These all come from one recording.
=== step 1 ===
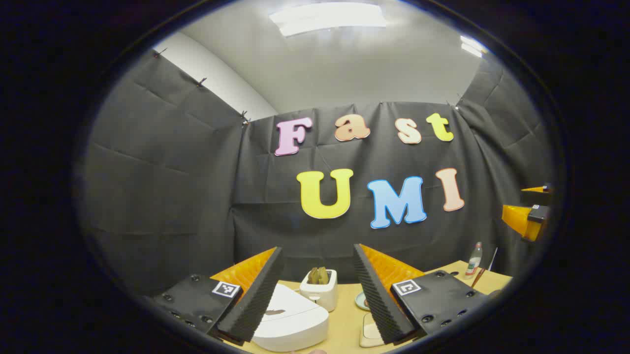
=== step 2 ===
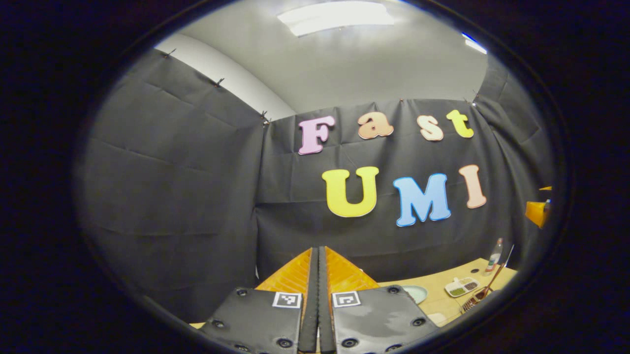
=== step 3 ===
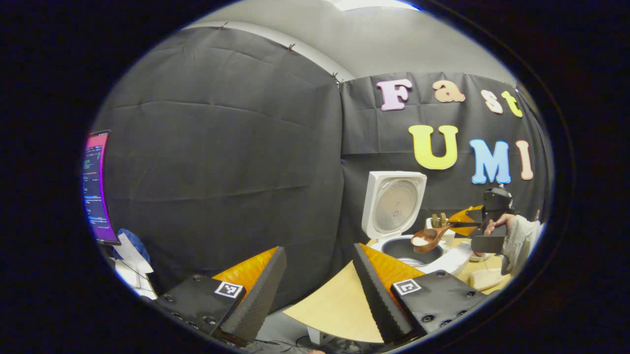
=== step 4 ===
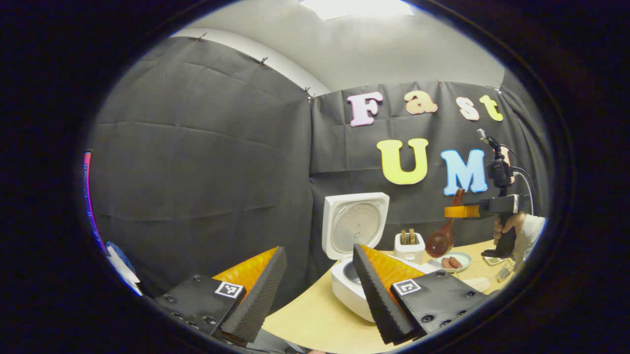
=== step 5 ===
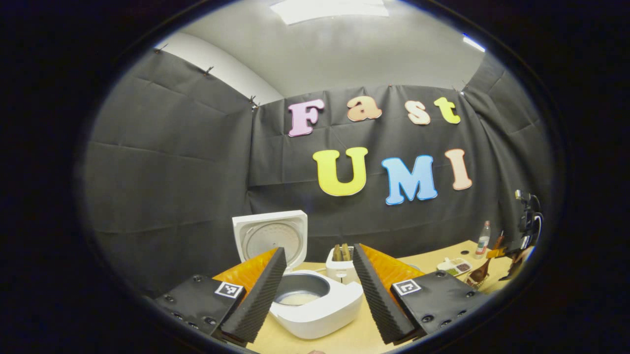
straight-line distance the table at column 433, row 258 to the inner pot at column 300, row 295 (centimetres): 73.5
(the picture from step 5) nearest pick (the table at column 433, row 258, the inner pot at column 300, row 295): inner pot
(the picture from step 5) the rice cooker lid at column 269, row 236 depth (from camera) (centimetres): 46.3
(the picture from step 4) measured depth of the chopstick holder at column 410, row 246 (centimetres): 52.6
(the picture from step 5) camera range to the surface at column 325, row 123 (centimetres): 105.8
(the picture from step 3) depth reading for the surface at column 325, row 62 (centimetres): 197.3
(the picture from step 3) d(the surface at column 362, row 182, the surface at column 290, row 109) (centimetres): 73.4
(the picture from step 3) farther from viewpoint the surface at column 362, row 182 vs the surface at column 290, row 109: surface at column 362, row 182
